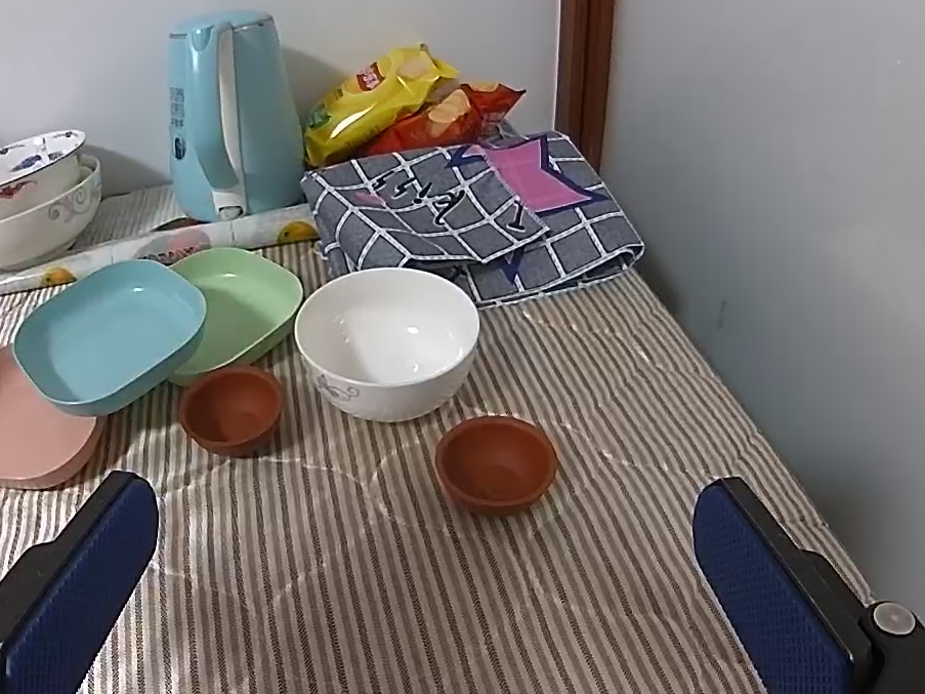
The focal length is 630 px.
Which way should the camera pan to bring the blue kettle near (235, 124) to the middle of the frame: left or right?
left

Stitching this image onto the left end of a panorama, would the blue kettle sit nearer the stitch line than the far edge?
no

